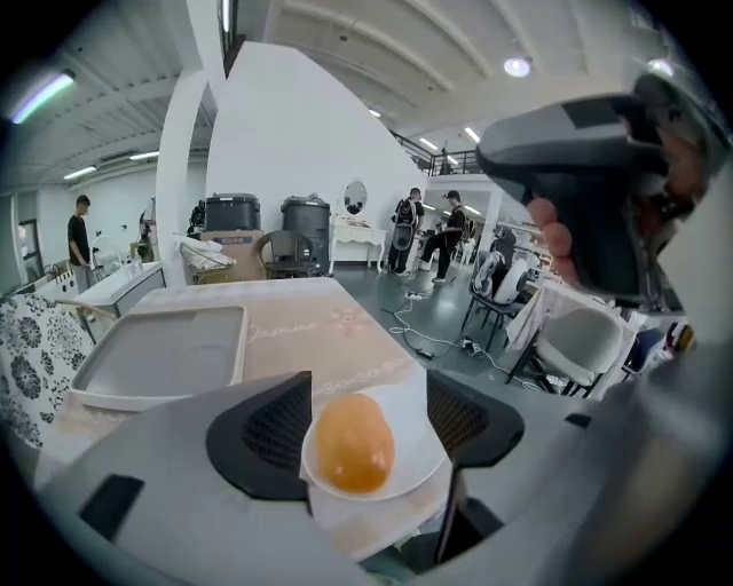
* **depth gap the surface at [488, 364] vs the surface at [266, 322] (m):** 0.8
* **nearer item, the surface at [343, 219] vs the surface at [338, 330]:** surface at [338, 330]
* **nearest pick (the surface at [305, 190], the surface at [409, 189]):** surface at [305, 190]
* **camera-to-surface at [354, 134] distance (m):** 2.1
